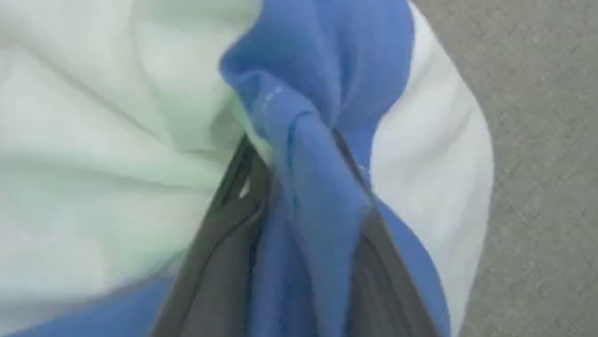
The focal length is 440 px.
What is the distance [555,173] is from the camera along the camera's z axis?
0.175m

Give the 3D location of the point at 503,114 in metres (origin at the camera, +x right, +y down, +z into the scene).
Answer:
(0.082, -0.022, 0.178)

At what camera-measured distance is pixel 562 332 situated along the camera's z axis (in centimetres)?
15.9

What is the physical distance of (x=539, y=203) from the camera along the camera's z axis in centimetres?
17.1

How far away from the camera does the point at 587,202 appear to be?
0.570ft

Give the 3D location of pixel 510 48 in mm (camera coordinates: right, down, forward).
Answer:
(92, -52, 188)

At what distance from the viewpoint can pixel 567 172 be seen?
0.176 meters

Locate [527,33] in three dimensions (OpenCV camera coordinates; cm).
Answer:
(10.2, -6.0, 19.2)

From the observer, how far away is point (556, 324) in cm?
16.0

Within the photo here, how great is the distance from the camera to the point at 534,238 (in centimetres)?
16.8

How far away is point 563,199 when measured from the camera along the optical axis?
0.173m

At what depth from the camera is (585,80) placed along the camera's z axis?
0.189 metres
